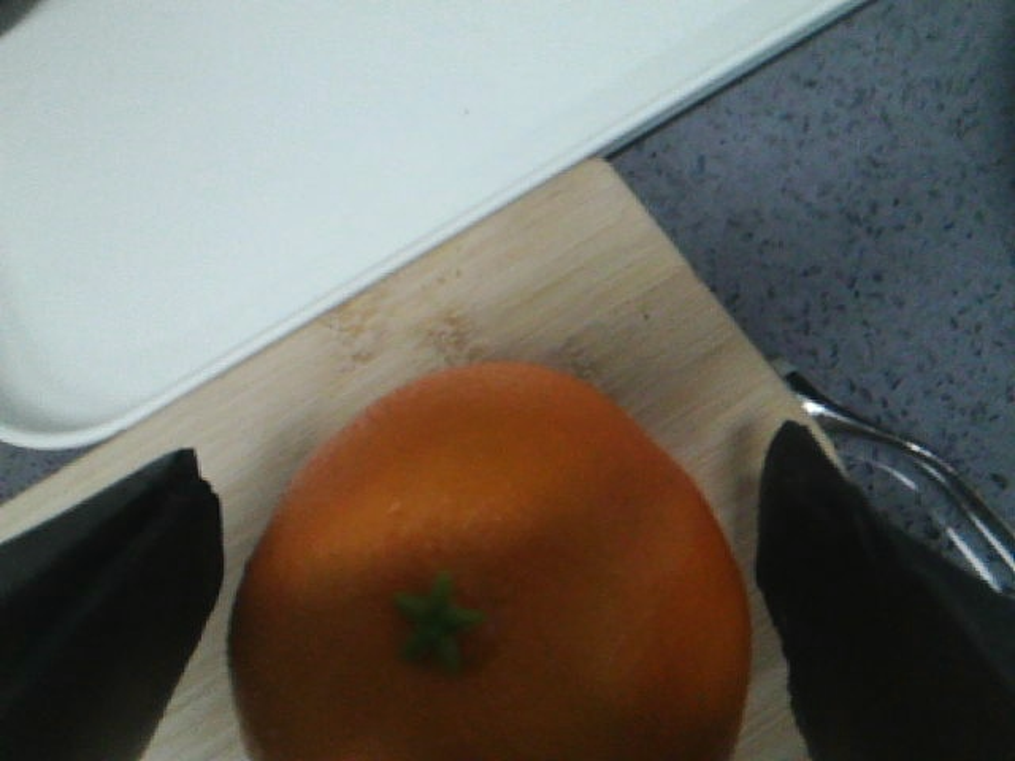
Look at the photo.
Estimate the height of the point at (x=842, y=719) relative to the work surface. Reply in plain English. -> It's 6.8 centimeters up.
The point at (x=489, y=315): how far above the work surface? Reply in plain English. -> It's 1.5 centimeters up.
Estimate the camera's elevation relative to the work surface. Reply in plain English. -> The camera is at 16.6 centimeters.
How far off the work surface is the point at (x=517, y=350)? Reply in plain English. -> It's 1.5 centimeters up.
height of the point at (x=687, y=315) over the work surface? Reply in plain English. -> Its height is 1.5 centimeters.
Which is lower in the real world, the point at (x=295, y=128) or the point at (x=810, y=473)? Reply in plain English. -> It's the point at (x=295, y=128).
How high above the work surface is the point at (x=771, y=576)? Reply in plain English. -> Its height is 5.5 centimeters.
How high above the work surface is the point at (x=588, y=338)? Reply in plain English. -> It's 1.5 centimeters up.
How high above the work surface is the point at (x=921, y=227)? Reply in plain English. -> Its height is 0.0 centimeters.
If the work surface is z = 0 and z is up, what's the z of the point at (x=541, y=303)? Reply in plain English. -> It's 1.5 centimeters up.
